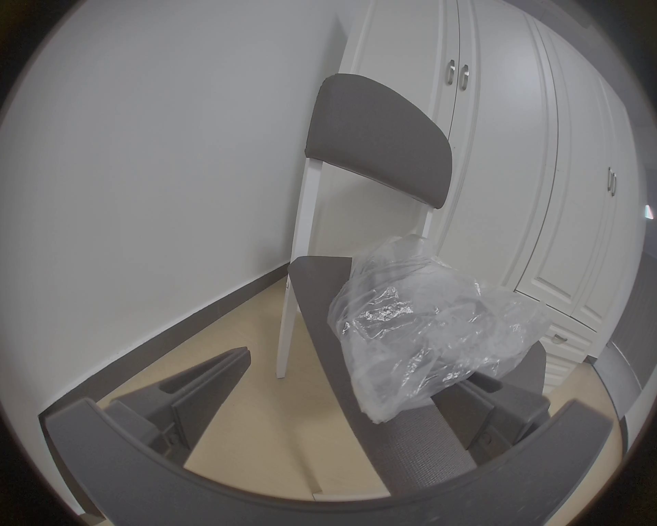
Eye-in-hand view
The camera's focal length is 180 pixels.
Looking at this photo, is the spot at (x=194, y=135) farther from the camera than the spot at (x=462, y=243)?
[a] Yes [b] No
[b] No
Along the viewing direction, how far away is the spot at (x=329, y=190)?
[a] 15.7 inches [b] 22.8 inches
[b] 22.8 inches
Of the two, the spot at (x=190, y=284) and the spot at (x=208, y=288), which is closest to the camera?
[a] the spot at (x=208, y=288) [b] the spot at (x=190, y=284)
[b] the spot at (x=190, y=284)
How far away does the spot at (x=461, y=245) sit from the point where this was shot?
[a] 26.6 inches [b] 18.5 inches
[b] 18.5 inches
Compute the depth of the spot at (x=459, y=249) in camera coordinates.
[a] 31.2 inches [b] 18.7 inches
[b] 18.7 inches
